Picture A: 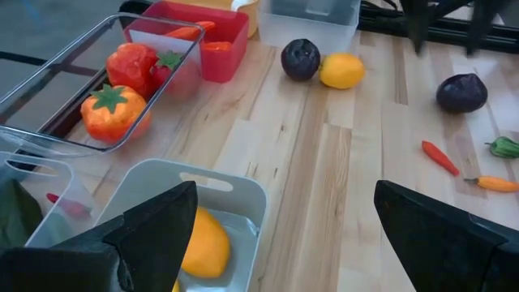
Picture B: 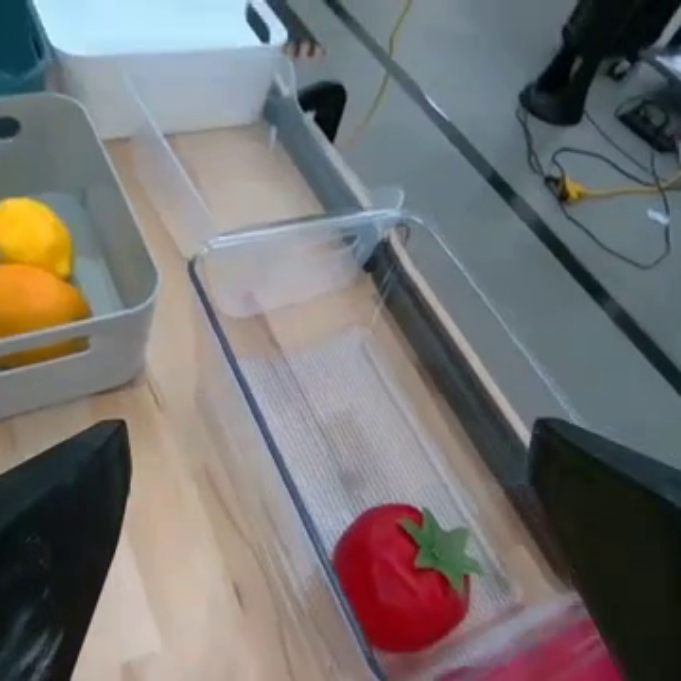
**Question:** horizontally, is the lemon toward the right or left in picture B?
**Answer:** left

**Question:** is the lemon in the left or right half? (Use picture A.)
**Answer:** right

